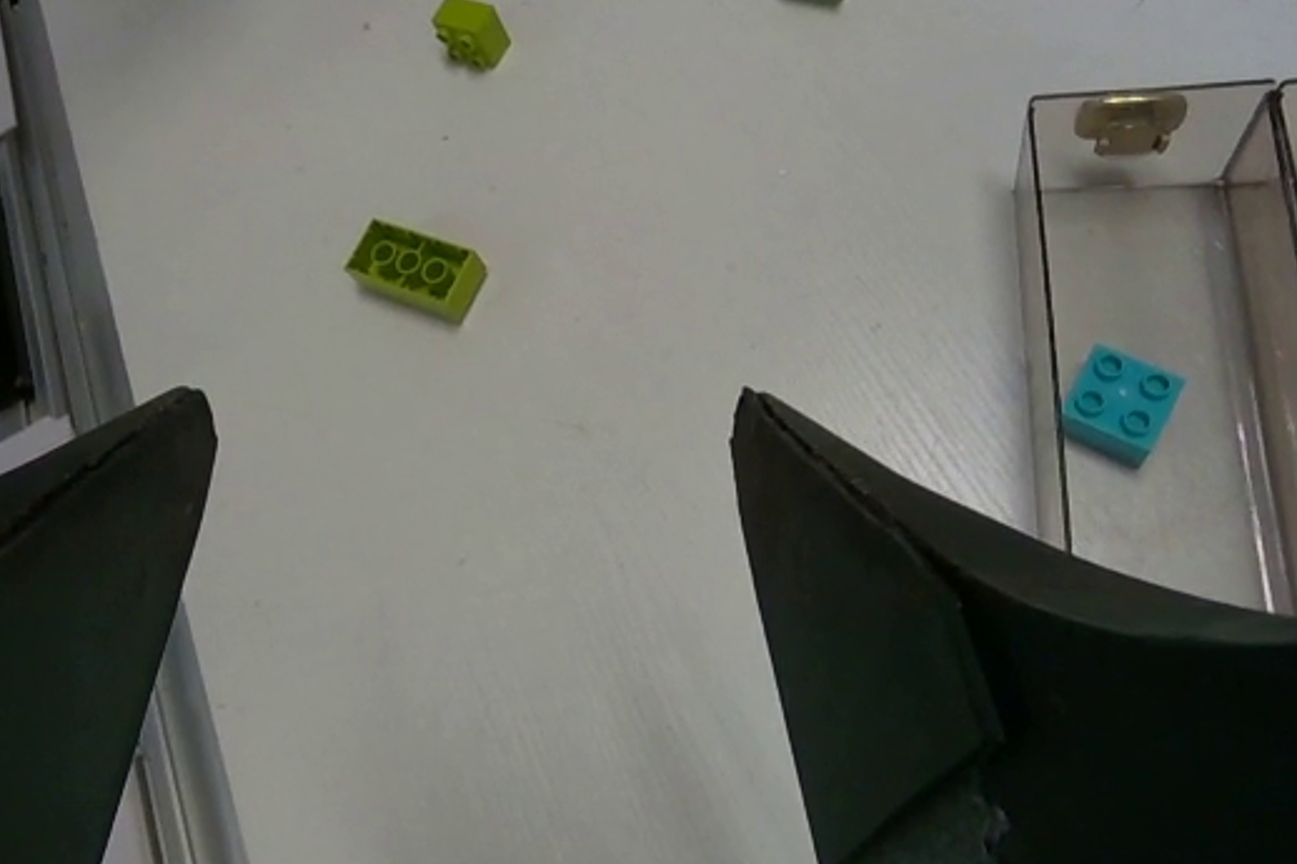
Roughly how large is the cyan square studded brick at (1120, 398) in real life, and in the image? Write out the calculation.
Physical span ≈ 3.6 cm
Edges: (1095, 449), (1139, 361)
Span in the image = √((1139 - 1095)² + (449 - 361)²) = 98 px
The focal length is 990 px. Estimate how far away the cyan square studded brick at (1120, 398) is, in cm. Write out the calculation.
Distance = focal length · physical span / span in the image = 990 · 3.6 / 98 = 36.4 cm
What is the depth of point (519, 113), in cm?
53.3
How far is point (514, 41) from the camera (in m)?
0.557
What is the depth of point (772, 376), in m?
0.425
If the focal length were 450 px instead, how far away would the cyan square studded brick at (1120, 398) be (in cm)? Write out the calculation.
Distance = focal length · physical span / span in the image = 450 · 3.6 / 98 = 16.5 cm
